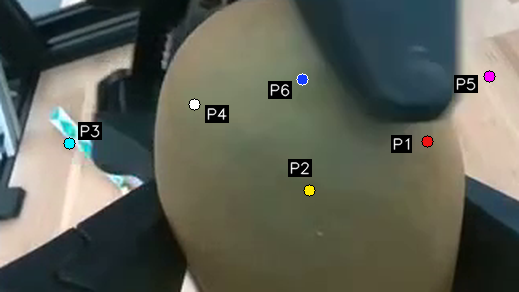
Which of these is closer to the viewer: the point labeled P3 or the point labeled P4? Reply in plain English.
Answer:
Checking the point labeled P3 against the point labeled P4, the one with less depth is the point labeled P4.
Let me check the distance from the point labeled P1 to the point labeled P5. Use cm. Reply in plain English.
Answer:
distance from the point labeled P1 to the point labeled P5 is roughly 32.1 cm
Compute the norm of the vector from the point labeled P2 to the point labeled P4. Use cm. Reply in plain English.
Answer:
The actual distance between the point labeled P2 and the point labeled P4 is close to 1.9 cm.
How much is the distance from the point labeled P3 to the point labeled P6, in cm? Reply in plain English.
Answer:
A string stretched from the point labeled P3 to the point labeled P6 would measure 40.8 cm.
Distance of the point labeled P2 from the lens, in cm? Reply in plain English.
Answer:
In camera coordinates, the point labeled P2 has a depth of 6.7 cm.
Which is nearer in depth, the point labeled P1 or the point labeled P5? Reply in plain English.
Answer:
Depth-wise, of the point labeled P1 and the point labeled P5, the nearer is the point labeled P1.
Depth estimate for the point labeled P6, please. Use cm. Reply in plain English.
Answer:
The point labeled P6 lies at roughly 6.4 cm from the camera.
